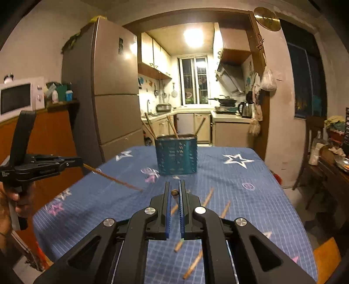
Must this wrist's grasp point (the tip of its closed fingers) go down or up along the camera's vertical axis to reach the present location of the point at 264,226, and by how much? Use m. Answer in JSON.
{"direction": "down", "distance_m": 0.137}

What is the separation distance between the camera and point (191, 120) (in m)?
2.984

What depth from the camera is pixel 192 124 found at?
9.842ft

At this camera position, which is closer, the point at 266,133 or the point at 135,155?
the point at 135,155

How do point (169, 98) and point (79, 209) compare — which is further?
point (169, 98)

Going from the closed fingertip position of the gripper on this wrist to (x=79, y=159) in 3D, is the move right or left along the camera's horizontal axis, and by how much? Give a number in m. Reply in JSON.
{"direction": "left", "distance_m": 0.188}

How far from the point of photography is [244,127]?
1422mm

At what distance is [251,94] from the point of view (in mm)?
1162

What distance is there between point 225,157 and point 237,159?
0.184 feet

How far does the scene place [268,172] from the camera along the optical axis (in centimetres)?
42.7

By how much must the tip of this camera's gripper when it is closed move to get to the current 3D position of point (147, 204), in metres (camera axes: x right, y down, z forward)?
(-0.075, 0.116, 0.214)

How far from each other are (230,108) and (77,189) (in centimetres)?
208.0

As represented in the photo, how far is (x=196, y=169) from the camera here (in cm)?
49.7

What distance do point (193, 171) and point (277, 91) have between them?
1.262 metres

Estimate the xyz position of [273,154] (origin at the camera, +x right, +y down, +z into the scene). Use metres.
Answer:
(1.067, 0.058, 1.165)

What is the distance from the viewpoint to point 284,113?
100.3 centimetres

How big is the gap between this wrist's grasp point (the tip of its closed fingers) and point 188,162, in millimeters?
341

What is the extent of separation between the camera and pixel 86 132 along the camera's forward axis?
0.860 m

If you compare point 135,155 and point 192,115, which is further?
point 192,115

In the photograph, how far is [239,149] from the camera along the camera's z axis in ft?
2.261

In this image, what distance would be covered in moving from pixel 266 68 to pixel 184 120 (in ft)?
7.329

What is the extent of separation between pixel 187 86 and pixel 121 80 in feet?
8.884

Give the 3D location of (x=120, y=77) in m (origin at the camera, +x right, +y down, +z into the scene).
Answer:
(-0.445, -0.586, 0.926)

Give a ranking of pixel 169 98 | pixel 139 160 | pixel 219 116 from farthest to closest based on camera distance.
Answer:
pixel 169 98 → pixel 219 116 → pixel 139 160

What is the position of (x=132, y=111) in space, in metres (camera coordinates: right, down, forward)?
(-0.375, -0.337, 1.155)

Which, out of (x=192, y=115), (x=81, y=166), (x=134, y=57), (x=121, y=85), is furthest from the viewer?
(x=192, y=115)

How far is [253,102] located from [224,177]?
45.66 inches
